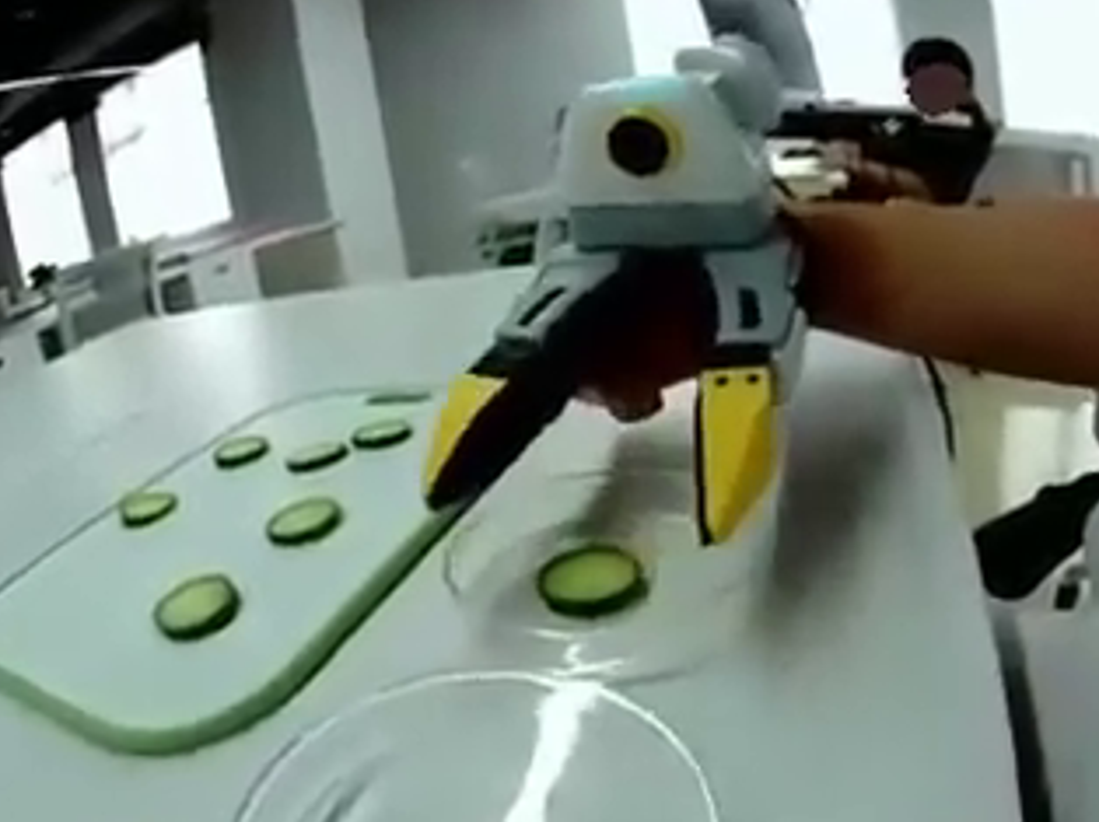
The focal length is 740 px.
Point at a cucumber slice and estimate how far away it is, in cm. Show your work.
Location: (589, 582)
Opposite edges: (544, 597), (641, 565)
Size in pixels = √((641 - 544)² + (597 - 565)²) = 102 px
Real size ≈ 3.1 cm
Depth = focal length × real size / size in pixels = 740 × 3.1 / 102 = 22.5 cm
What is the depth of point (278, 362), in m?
0.589
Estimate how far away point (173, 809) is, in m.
0.163
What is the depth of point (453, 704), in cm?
19.3
